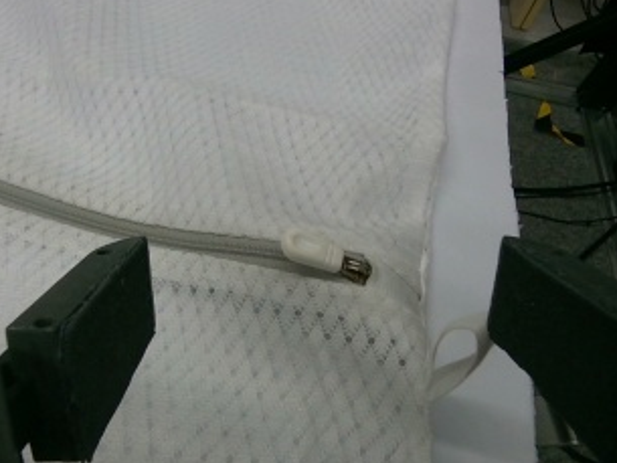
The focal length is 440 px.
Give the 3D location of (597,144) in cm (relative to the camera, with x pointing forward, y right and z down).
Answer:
(122.8, 77.8, -23.5)

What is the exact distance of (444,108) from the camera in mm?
230

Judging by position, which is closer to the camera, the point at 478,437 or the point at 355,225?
the point at 478,437

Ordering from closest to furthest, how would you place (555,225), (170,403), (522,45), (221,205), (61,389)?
(61,389), (170,403), (221,205), (555,225), (522,45)

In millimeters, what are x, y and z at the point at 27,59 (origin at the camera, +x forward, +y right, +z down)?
(207, -139, -85)

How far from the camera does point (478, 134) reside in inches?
8.77

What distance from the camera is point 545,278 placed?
0.083 meters

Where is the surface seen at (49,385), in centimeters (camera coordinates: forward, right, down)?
(6.3, -3.9, 2.3)

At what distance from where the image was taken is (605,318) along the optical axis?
71mm

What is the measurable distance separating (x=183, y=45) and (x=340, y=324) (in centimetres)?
17.3

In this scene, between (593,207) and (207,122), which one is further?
(593,207)

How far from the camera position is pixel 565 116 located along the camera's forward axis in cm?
127.4

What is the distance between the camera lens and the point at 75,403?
6.5cm

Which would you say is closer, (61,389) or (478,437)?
(61,389)

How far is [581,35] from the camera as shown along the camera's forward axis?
1147 mm

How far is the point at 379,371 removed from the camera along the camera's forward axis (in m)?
0.140

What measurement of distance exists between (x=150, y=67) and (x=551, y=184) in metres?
1.136

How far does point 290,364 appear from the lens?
144 mm

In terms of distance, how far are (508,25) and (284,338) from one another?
1.619m

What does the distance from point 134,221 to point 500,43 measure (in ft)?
0.778

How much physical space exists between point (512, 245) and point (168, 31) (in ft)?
0.713

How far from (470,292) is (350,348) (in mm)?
57

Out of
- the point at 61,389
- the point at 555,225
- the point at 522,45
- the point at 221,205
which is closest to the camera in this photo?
the point at 61,389
